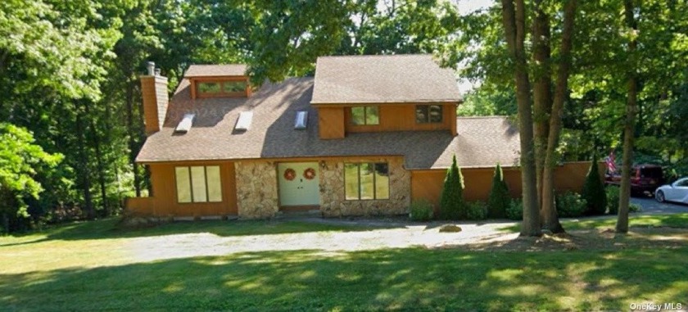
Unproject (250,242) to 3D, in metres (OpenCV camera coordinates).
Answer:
(-2.71, 2.51, 13.09)

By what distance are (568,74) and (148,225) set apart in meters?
15.7

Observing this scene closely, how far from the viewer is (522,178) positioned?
9.76 meters

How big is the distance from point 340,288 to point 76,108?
22.9 m

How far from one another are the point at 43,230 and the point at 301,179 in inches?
467

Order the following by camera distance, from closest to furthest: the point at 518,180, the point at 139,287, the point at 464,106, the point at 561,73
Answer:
the point at 139,287 → the point at 561,73 → the point at 518,180 → the point at 464,106

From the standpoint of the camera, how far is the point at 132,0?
1805cm

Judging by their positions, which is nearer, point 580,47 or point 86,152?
point 580,47

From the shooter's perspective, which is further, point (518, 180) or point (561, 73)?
point (518, 180)

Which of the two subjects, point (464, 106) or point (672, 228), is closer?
point (672, 228)

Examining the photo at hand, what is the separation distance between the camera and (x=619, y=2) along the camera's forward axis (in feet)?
34.0

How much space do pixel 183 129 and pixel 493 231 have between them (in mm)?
13211

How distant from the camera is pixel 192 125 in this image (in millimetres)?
19859

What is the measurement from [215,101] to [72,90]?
306 inches

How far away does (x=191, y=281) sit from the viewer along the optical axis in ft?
21.2

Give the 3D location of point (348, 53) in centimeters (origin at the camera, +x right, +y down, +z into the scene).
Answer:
(31, -696, 3080)

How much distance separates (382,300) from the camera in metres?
5.05

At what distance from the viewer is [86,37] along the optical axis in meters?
14.9

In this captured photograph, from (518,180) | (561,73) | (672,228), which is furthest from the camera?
(518,180)

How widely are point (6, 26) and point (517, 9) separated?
1268cm

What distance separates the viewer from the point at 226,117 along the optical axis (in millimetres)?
20281

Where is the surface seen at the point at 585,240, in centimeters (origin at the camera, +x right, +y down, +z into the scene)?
(523, 183, 983)

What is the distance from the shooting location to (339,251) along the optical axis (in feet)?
32.9
